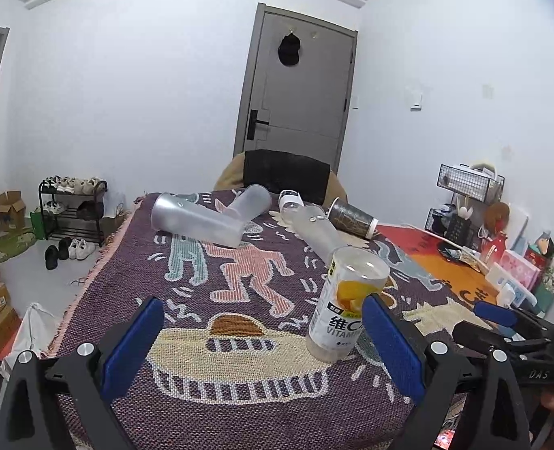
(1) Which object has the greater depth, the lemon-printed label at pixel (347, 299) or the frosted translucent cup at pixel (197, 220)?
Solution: frosted translucent cup
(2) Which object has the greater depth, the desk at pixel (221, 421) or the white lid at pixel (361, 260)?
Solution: white lid
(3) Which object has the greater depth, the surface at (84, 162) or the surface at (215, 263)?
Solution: surface at (84, 162)
